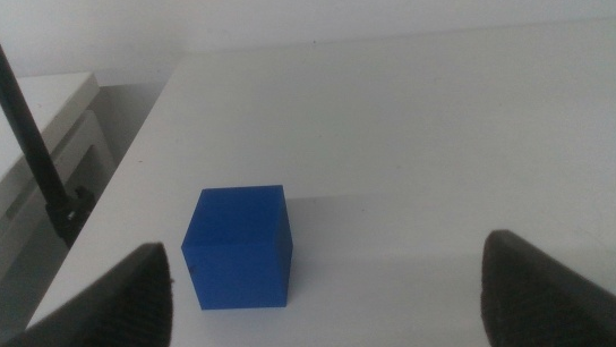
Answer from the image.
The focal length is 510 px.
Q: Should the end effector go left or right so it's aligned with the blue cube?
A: left
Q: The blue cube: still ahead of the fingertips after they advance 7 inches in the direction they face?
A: no
